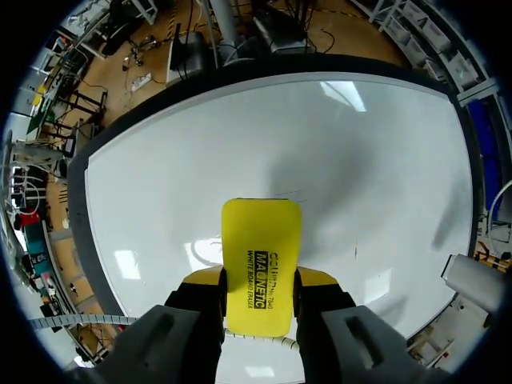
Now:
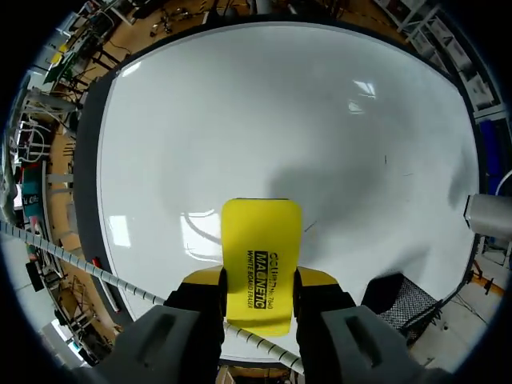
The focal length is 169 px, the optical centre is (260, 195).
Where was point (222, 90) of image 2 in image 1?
[183, 212]
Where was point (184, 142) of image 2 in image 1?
[168, 262]
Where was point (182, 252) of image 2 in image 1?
hidden
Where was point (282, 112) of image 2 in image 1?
hidden
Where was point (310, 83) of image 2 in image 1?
[271, 191]
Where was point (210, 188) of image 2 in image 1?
hidden
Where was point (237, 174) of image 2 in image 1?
hidden
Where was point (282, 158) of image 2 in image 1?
hidden
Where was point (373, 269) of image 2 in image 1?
hidden
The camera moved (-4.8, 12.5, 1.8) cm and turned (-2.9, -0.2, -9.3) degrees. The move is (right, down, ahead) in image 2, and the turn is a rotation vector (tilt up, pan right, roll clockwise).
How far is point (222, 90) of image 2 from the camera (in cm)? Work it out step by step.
In image 1: (183, 212)
Lens distortion: too large to triangulate
Estimated depth ≈ 17.5 cm
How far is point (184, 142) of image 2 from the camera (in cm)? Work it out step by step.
In image 1: (168, 262)
Lens distortion: too large to triangulate
Estimated depth ≈ 18.2 cm
